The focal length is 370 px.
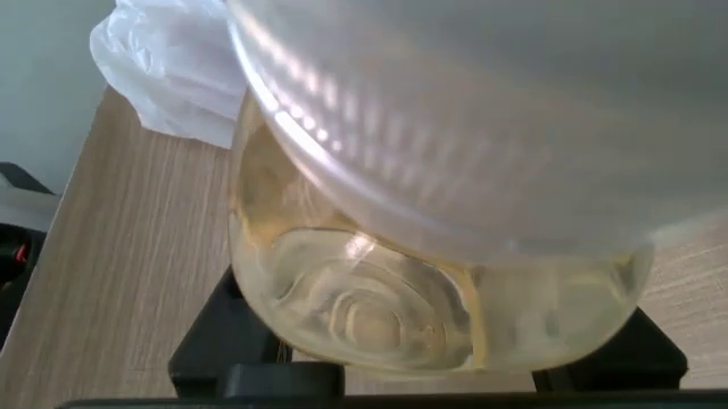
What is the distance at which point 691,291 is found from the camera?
0.988ft

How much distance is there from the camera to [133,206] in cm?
23.9

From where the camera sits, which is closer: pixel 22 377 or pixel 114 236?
pixel 22 377

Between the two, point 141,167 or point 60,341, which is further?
point 141,167

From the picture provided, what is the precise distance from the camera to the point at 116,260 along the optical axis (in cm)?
22.0

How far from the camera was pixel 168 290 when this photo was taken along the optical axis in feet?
0.74

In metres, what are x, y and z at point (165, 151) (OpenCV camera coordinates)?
(-0.142, -0.037, 0.267)

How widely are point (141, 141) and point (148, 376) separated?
0.16 meters

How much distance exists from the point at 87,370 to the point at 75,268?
0.185ft

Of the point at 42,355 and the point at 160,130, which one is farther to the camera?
the point at 160,130

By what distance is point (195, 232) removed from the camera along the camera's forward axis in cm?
24.9

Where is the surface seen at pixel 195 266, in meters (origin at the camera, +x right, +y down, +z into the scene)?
(-0.108, 0.040, 0.238)

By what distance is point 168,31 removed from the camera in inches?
8.82

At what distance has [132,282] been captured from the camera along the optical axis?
218mm

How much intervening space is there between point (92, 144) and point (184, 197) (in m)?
0.07

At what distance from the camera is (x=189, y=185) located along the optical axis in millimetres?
262

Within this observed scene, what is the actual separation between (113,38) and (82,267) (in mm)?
152

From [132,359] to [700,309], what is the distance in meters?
0.40

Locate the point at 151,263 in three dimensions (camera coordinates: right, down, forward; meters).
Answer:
(-0.130, 0.037, 0.228)

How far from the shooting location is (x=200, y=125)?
0.27m

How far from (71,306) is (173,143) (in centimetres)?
12.5
